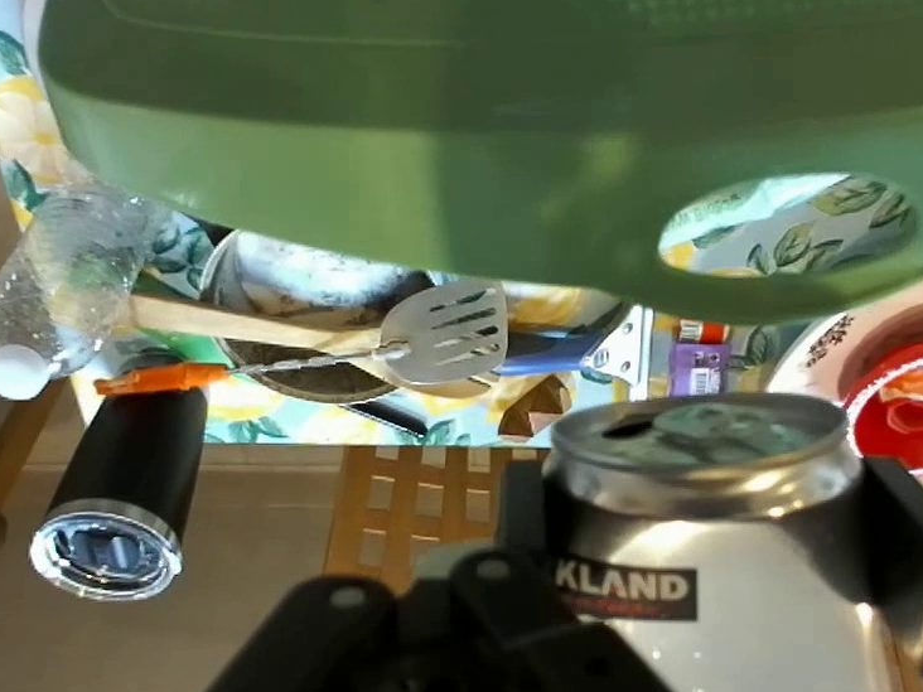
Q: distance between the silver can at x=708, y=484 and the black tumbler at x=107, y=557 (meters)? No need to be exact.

0.58 meters

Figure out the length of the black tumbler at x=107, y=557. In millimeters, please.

145 millimeters

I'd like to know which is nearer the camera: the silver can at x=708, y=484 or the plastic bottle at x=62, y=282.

the silver can

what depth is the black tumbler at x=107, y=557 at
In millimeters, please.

615 millimeters

